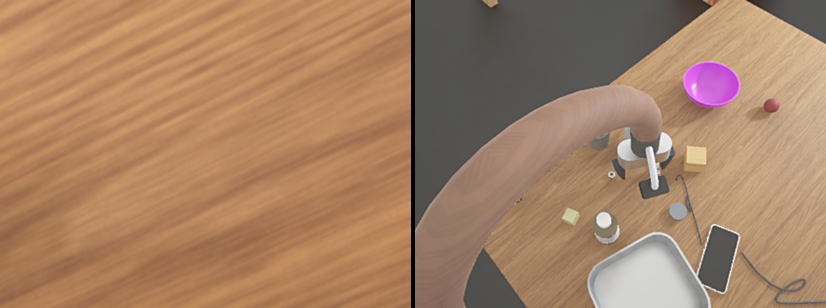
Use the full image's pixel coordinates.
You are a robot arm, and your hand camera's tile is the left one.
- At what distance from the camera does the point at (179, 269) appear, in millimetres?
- 147 mm
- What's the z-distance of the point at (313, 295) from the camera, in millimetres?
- 153 mm
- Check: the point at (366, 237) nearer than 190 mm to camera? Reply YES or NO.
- YES
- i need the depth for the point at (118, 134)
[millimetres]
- 135 mm
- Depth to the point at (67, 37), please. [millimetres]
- 127 mm
